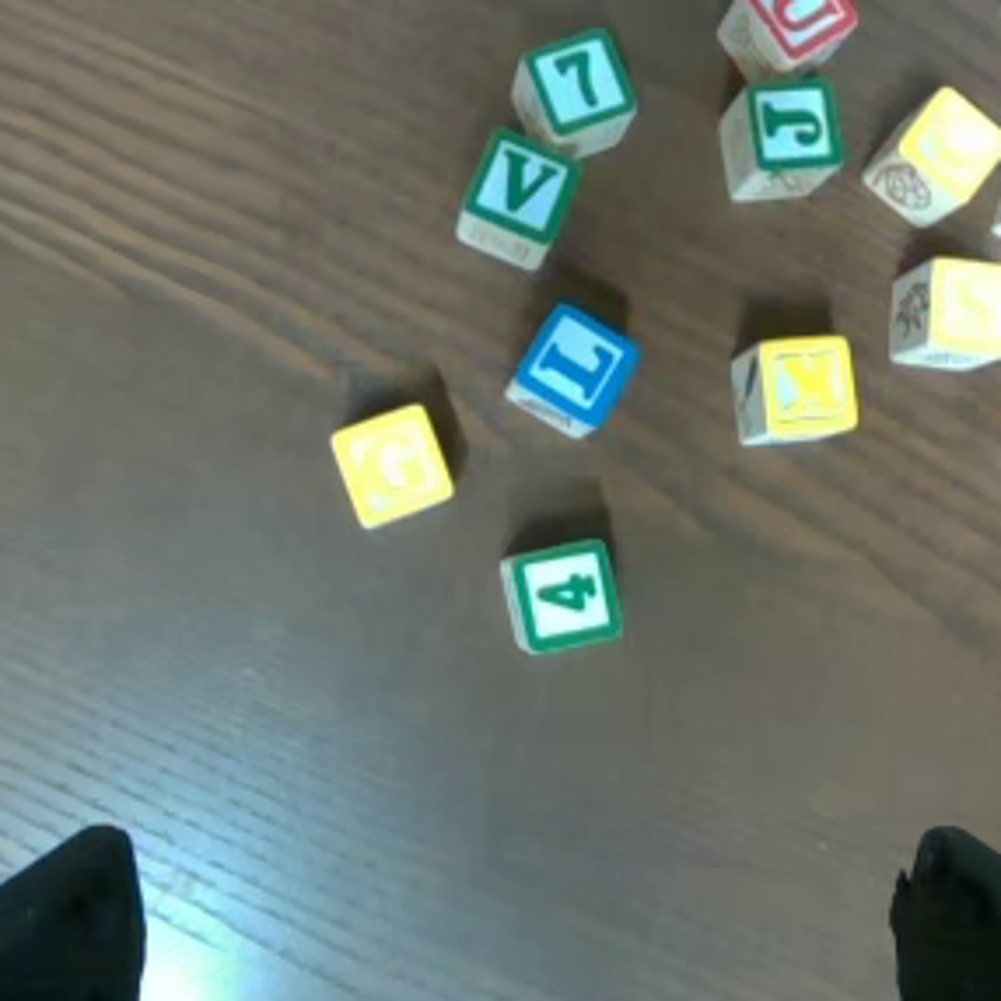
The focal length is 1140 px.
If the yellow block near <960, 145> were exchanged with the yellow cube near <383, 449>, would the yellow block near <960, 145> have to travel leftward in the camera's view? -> yes
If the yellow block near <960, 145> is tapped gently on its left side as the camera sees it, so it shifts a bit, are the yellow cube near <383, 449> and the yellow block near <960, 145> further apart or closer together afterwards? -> further apart
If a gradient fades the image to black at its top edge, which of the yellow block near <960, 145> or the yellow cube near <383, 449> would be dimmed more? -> the yellow block
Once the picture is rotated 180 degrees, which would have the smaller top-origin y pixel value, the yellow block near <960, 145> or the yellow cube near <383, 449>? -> the yellow cube
